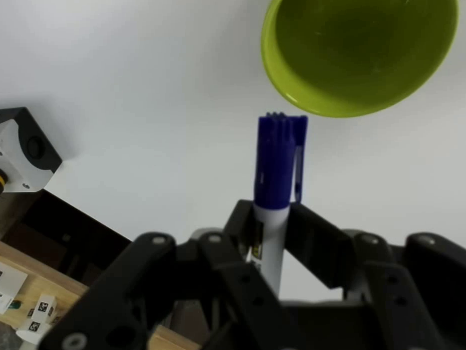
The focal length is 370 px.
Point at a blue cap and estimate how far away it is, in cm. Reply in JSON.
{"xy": [280, 128], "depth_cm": 14.2}
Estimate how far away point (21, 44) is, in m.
0.34
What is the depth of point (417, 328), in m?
0.08
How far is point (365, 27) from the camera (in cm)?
24.9
